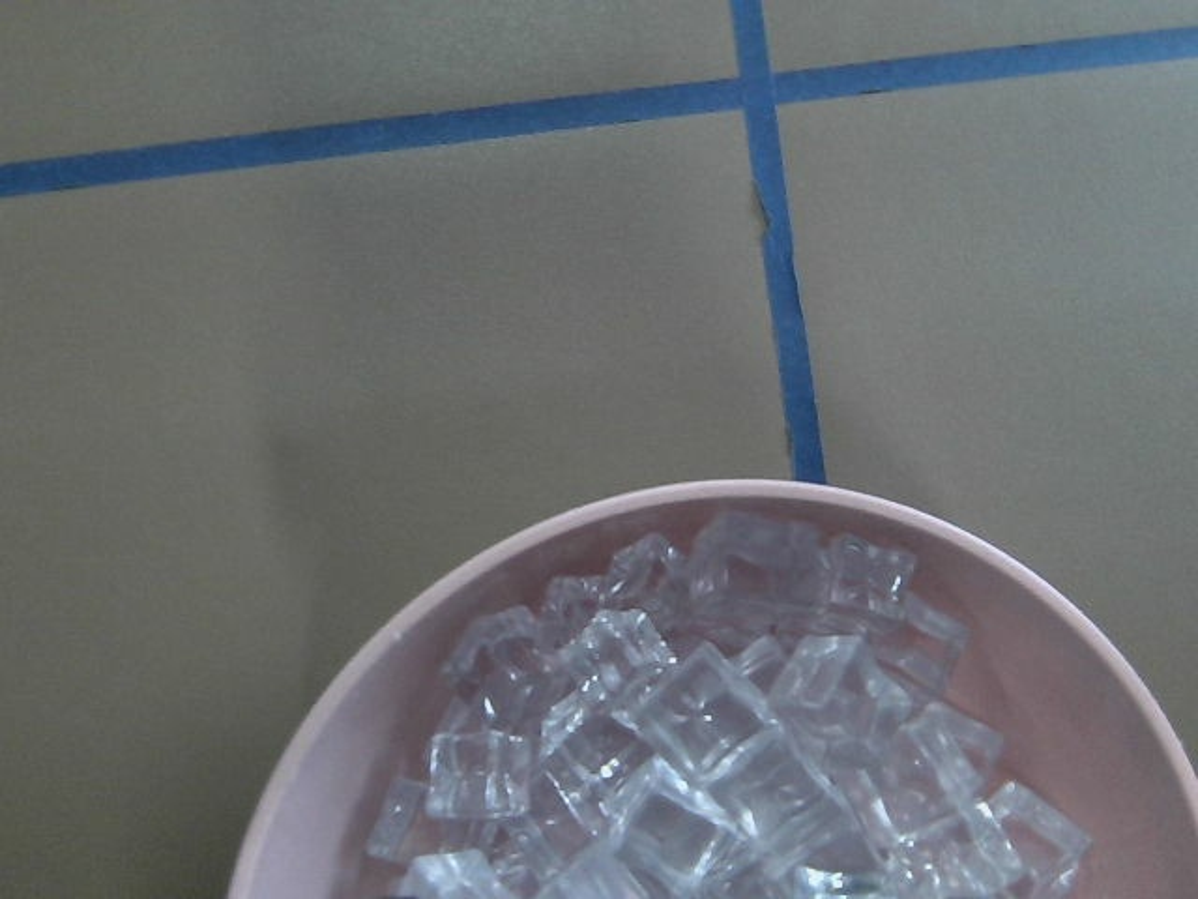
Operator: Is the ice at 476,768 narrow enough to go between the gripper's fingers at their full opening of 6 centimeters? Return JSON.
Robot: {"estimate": true}
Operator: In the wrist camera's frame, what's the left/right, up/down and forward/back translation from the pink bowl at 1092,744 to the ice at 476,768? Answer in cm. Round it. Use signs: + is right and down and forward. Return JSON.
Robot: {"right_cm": -14, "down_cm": 1, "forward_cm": 1}
